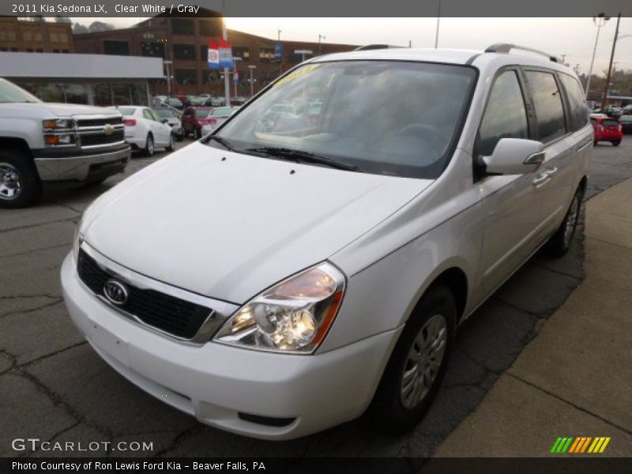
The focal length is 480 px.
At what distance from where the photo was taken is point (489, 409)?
2607mm

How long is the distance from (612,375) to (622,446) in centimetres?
71

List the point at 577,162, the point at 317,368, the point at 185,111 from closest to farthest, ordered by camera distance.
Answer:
1. the point at 317,368
2. the point at 577,162
3. the point at 185,111

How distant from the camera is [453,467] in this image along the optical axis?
2.20 metres

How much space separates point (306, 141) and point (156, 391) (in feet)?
5.26

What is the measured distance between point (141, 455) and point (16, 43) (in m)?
64.4

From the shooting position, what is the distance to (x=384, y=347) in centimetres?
191

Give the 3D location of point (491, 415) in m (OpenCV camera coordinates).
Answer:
(0.94, 0.95, 2.56)

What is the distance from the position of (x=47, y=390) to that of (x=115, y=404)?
42 cm

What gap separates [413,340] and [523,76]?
2.22 meters

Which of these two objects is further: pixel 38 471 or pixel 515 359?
pixel 515 359

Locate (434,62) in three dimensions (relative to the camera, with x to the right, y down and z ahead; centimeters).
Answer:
(73, -108, 297)

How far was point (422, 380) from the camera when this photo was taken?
2.35 meters

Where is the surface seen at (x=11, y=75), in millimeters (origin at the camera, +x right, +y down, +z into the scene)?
(-17169, -9108, 27094)

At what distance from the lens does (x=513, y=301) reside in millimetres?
3969

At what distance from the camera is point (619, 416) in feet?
8.58

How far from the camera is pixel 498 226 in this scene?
9.27 feet

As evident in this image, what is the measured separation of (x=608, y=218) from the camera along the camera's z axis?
696 cm

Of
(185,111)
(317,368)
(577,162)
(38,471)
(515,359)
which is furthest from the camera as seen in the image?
(185,111)

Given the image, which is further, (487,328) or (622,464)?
(487,328)

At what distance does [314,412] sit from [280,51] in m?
40.3

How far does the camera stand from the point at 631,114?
40.3m

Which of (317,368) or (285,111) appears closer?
(317,368)
